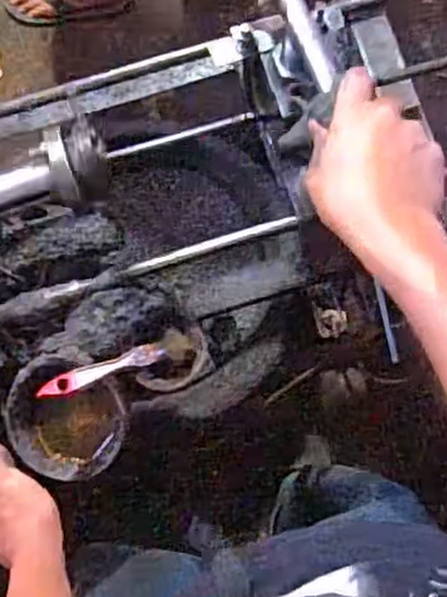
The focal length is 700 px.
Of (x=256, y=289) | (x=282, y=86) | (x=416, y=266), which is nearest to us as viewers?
(x=416, y=266)

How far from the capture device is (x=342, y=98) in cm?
48.9

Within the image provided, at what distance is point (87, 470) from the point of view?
2.413 ft

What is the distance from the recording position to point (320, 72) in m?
0.516

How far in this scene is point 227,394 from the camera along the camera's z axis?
3.711 ft

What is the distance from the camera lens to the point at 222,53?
2.003 ft

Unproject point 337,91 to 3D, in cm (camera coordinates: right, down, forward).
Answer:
(8.2, -15.0, 49.7)

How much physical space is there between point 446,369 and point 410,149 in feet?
0.495

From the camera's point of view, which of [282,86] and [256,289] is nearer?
[282,86]

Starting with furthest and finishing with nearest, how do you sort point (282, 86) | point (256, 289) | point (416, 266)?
point (256, 289)
point (282, 86)
point (416, 266)

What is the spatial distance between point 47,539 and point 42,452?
137mm

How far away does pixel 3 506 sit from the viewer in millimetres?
604

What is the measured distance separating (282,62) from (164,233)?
1.050 ft

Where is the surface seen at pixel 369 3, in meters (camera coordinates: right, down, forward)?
(0.151, -0.304, 0.704)

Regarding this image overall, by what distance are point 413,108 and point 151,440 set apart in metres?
0.624

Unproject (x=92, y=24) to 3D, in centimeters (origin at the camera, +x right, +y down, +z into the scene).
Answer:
(-27.8, -58.2, 146.8)

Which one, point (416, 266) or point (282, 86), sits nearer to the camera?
point (416, 266)

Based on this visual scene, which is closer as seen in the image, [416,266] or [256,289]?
[416,266]

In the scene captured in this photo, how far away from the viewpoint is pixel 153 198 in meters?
0.837

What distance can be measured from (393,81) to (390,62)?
0.044m

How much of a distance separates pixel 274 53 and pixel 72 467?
452 mm

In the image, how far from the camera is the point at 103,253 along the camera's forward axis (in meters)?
0.833

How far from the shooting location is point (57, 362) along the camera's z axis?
0.714 meters
